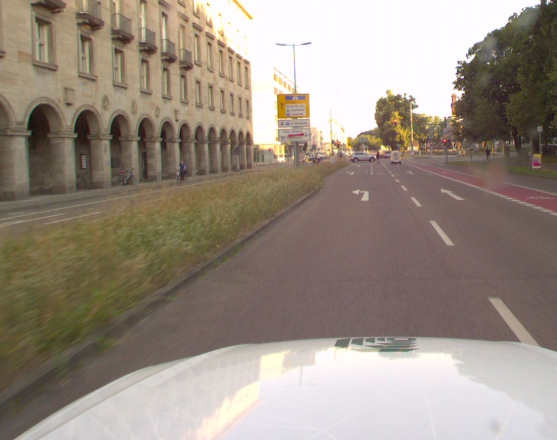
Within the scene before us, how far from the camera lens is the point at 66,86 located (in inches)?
1096

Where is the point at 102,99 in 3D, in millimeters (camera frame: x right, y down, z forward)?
(-10135, -7191, 31229)

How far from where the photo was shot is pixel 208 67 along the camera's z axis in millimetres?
49429

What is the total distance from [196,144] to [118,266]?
52314 millimetres

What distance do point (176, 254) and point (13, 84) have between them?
70.3 ft

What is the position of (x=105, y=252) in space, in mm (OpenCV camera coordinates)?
(-1954, 334, 6452)

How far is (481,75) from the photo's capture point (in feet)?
146

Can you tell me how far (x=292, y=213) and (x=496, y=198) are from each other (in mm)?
6871

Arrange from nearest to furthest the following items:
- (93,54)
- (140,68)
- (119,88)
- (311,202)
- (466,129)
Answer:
(311,202) → (93,54) → (119,88) → (140,68) → (466,129)

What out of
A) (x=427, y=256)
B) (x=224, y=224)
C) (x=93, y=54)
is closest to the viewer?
(x=427, y=256)

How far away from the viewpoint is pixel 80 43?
29.0 metres

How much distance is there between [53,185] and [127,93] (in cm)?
879

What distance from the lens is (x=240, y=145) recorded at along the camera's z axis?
63258mm

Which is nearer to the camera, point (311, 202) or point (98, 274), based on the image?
point (98, 274)

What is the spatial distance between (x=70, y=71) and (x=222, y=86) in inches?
1071

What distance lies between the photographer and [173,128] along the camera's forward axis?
41658mm

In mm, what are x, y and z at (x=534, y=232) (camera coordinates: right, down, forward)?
(4691, 268, 8526)

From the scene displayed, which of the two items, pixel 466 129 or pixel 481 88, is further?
pixel 466 129

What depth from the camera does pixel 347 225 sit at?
401 inches

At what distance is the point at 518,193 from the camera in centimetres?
1623

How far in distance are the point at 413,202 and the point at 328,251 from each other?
751 centimetres

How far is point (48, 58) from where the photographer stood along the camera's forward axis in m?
26.6

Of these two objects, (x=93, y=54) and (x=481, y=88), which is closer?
(x=93, y=54)
